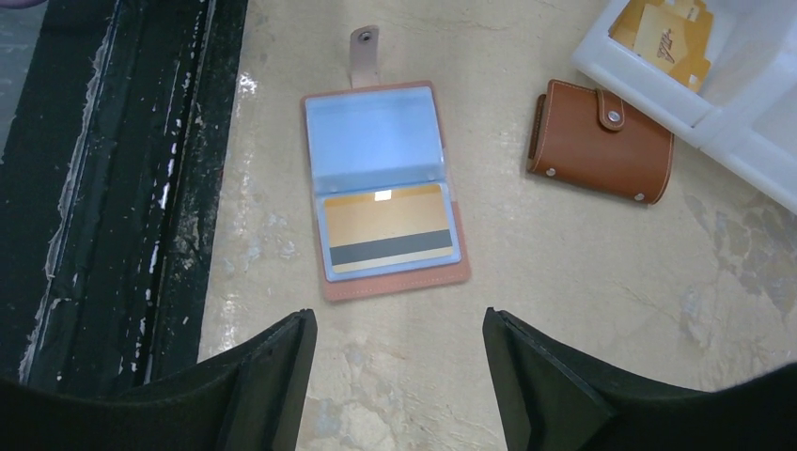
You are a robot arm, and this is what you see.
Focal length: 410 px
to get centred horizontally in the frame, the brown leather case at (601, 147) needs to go left.
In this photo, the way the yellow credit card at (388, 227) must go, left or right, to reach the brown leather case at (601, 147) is right.
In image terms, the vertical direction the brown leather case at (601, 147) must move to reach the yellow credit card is down.
